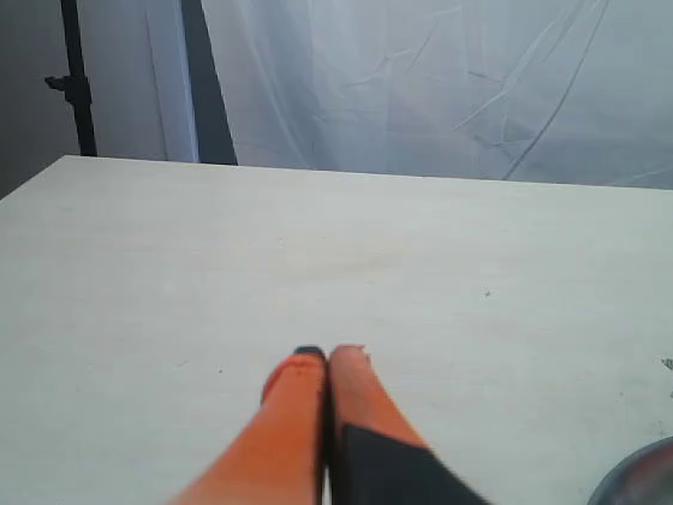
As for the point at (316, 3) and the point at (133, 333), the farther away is the point at (316, 3).
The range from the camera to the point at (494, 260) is 53.8 centimeters.
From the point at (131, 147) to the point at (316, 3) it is 46.5 centimeters.
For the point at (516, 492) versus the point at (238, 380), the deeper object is the point at (238, 380).
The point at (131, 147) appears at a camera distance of 104.7 centimeters.
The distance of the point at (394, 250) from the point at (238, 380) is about 21.2 centimeters.
